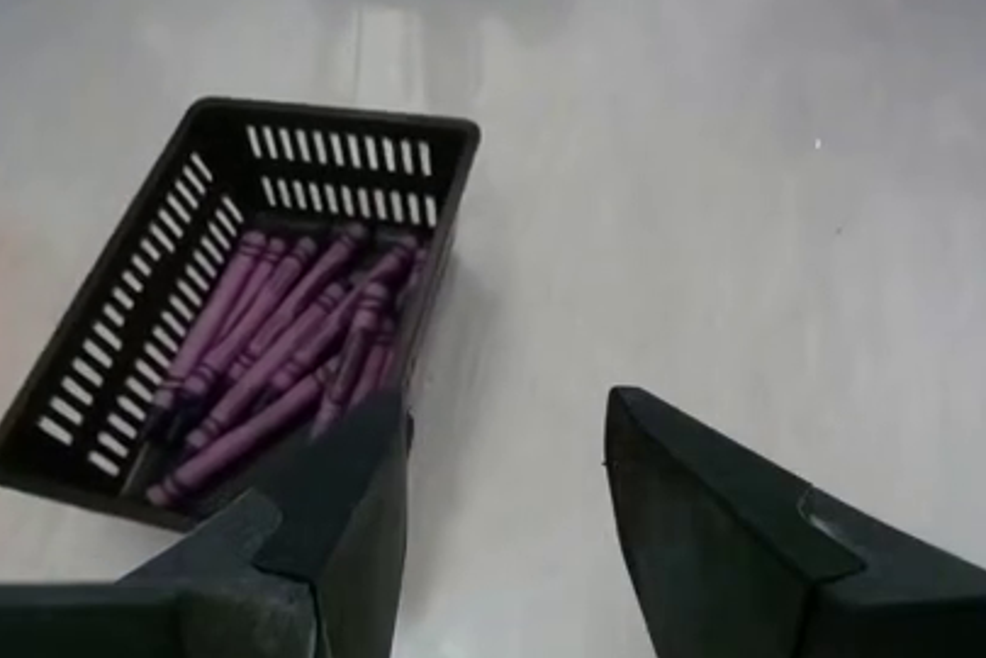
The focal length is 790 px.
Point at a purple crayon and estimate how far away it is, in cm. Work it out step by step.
Pixel: (342, 249)
Endpoints: (236, 378), (361, 226)
Apparent size = √((361 − 236)² + (378 − 226)²) = 197 px
True size ≈ 7.7 cm
Depth = focal length × true size ÷ apparent size = 790 × 7.7 ÷ 197 = 30.9 cm
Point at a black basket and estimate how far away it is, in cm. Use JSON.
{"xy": [271, 164], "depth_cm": 31.6}
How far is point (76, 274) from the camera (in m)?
0.333
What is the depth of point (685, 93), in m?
0.352
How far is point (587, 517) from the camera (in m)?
0.245
